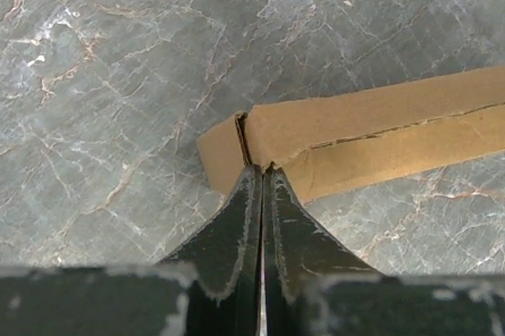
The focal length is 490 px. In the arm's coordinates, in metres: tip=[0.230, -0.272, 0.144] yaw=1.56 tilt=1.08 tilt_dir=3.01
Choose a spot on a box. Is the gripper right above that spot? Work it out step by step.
Box: pixel (347, 142)
Where the gripper would land: (216, 192)
Offset right in the image ~ 0.027 m
Offset up in the image ~ 0.011 m
Image right, in the arm's axes = (cos(yaw), sin(yaw)) = (cos(1.56), sin(1.56)) = (0.011, 1.000)
Image up, in the arm's axes = (-sin(yaw), cos(yaw)) = (-1.000, 0.011)
Move = offset right * image right + offset up * image up = 0.027 * (0.011, 1.000) + 0.011 * (-1.000, 0.011) = (-0.011, 0.027) m
New position = tip + move = (0.230, -0.272) + (-0.011, 0.027) = (0.219, -0.245) m
Distance to move = sqrt((-0.011)**2 + 0.027**2) = 0.029 m
Lined up (within 0.02 m)? 0.029 >= 0.02, so no
